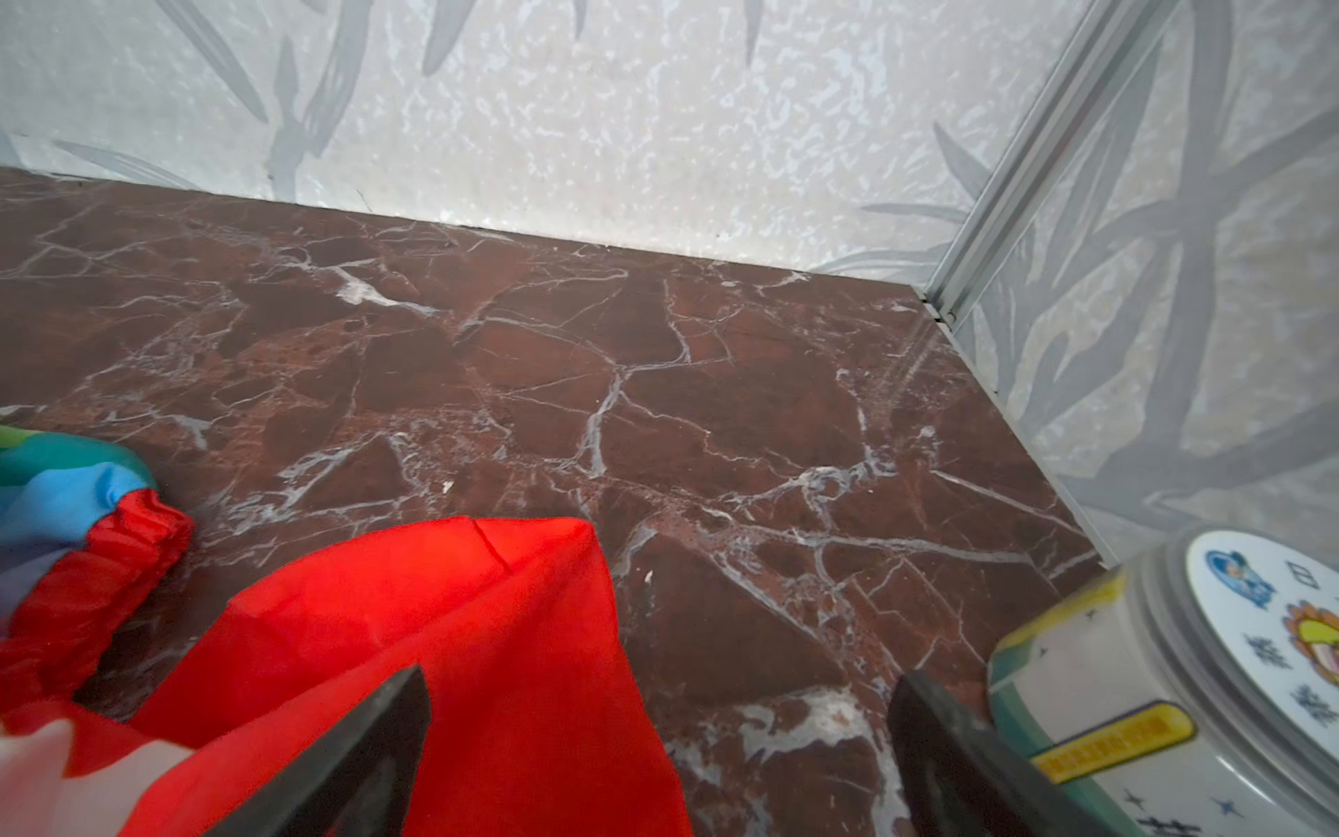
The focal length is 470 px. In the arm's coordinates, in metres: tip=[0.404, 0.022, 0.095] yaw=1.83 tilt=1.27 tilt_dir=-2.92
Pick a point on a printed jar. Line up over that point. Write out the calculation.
Printed jar: at (1194, 689)
Where the gripper would land: (615, 783)
Error right in the picture ≈ 0.152 m
Error up in the picture ≈ 0.010 m
Picture right, in the arm's axes = (cos(yaw), sin(yaw)) = (cos(1.83), sin(1.83)) = (-0.256, 0.967)
Picture up, in the arm's axes = (-sin(yaw), cos(yaw)) = (-0.967, -0.256)
Move = error right * picture right + error up * picture up = 0.152 * (-0.256, 0.967) + 0.010 * (-0.967, -0.256) = (-0.049, 0.144) m
Target = tip + move = (0.404, 0.022) + (-0.049, 0.144) = (0.355, 0.166) m
Length of the move = sqrt((-0.049)^2 + 0.144^2) = 0.152 m
Lined up already (within 0.02 m)? 0.152 >= 0.02, so no
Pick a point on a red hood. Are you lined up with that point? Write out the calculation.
Red hood: at (448, 653)
Where the gripper would land: (615, 783)
Error right in the picture ≈ -0.053 m
Error up in the picture ≈ 0.023 m
Picture right, in the arm's axes = (cos(yaw), sin(yaw)) = (cos(1.83), sin(1.83)) = (-0.256, 0.967)
Picture up, in the arm's axes = (-sin(yaw), cos(yaw)) = (-0.967, -0.256)
Move = error right * picture right + error up * picture up = -0.053 * (-0.256, 0.967) + 0.023 * (-0.967, -0.256) = (-0.009, -0.057) m
Target = tip + move = (0.404, 0.022) + (-0.009, -0.057) = (0.395, -0.035) m
Length of the move = sqrt((-0.009)^2 + (-0.057)^2) = 0.058 m
Lined up (within 0.02 m)? 0.058 >= 0.02, so no
